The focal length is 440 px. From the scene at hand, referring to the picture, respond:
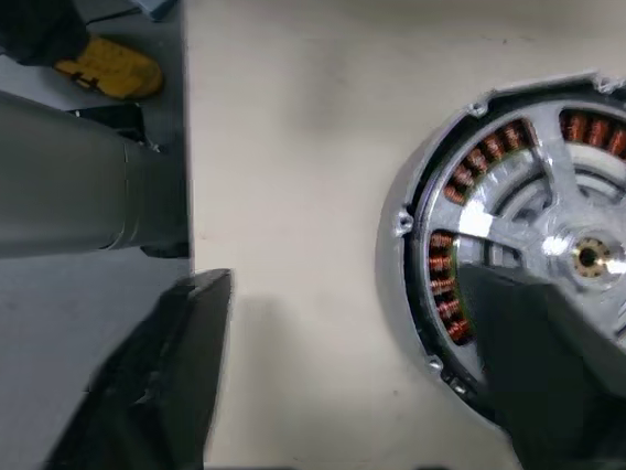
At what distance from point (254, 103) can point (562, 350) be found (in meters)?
0.096

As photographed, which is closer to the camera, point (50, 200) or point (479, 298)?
point (479, 298)

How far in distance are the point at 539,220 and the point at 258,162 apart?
0.075 m

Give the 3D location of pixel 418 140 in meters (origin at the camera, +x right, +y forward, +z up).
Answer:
(0.030, 0.128, 0.027)

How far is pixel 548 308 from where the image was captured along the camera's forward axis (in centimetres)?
7.6

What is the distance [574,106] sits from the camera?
0.113 metres

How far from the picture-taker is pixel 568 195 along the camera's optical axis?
111 millimetres

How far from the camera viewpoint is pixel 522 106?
11.4 centimetres

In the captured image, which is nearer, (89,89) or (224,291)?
(224,291)

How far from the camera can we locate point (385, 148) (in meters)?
0.127

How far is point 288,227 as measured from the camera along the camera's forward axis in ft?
0.404

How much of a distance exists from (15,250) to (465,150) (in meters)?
0.223

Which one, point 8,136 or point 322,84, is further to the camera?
point 8,136

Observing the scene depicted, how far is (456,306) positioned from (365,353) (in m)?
0.028

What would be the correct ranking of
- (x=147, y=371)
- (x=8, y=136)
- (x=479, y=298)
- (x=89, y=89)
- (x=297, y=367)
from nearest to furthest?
(x=147, y=371), (x=479, y=298), (x=297, y=367), (x=8, y=136), (x=89, y=89)

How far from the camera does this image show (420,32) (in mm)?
130

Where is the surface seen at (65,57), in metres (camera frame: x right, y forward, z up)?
(-0.386, 0.660, 0.276)

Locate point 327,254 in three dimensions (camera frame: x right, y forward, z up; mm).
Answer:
(4, 123, -6)

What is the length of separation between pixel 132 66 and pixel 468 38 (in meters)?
0.718

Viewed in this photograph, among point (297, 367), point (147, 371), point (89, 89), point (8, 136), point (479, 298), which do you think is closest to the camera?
point (147, 371)

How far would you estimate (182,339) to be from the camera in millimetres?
70

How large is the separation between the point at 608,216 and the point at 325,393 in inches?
3.35

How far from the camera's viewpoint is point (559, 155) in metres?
0.112
